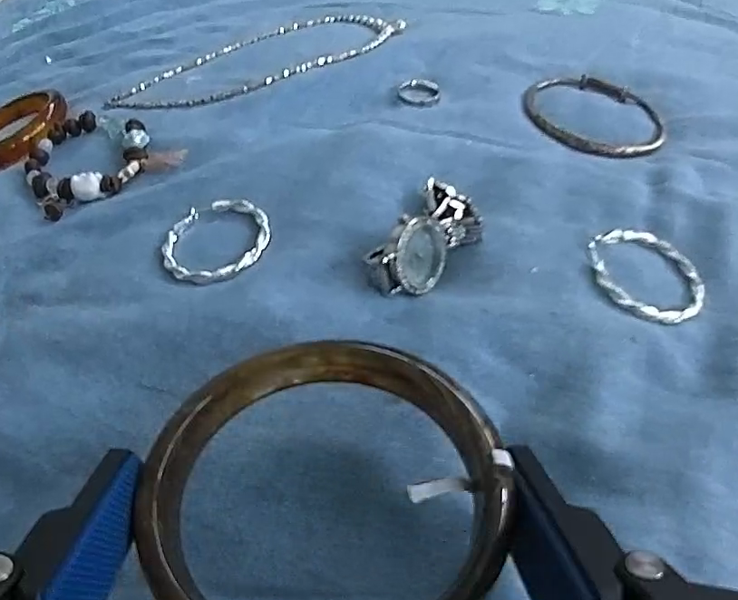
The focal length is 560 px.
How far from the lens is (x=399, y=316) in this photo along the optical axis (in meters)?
0.159

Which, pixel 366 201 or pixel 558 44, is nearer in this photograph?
pixel 366 201

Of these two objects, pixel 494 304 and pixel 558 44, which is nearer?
pixel 494 304

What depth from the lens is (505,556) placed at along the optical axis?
0.304ft

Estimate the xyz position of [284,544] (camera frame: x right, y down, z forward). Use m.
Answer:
(-0.018, 0.056, 0.117)

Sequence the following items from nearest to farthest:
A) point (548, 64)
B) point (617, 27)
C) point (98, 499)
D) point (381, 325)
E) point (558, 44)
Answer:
point (98, 499) → point (381, 325) → point (548, 64) → point (558, 44) → point (617, 27)

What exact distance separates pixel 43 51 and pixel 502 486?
46.3 cm

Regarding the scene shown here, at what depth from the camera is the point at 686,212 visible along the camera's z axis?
0.184 metres

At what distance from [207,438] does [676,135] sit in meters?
0.239

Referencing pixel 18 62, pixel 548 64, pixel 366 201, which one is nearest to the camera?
pixel 366 201

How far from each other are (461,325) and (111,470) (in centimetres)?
9.9

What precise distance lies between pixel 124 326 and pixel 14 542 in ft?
0.255

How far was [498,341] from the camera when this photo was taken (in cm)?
14.9

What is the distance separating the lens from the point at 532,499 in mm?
95

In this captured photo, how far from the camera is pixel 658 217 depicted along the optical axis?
183 millimetres

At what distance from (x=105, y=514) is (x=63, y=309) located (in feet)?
0.369

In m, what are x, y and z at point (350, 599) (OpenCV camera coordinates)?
(-0.003, 0.064, 0.107)

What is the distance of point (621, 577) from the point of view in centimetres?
7.1

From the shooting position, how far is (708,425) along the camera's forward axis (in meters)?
0.124

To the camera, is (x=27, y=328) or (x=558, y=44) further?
(x=558, y=44)

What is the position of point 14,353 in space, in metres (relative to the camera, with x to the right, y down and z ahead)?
(-0.123, 0.018, 0.165)

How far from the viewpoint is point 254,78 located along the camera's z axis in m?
0.273

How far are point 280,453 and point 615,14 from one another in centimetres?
38.9
